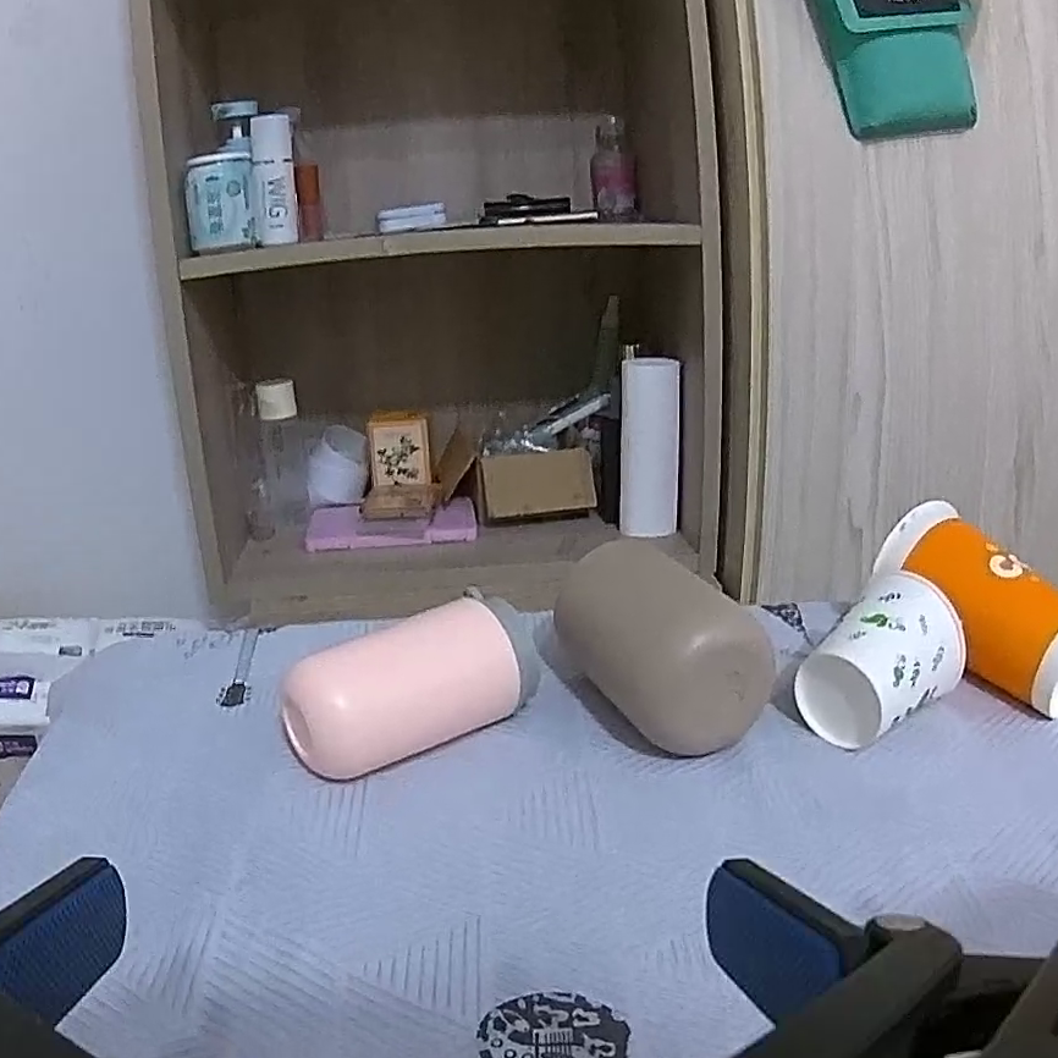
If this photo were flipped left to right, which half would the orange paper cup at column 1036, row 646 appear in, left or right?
left
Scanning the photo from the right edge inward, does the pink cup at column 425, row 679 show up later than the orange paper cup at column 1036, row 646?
yes
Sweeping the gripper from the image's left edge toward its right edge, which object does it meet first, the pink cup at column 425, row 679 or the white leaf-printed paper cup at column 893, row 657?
the pink cup
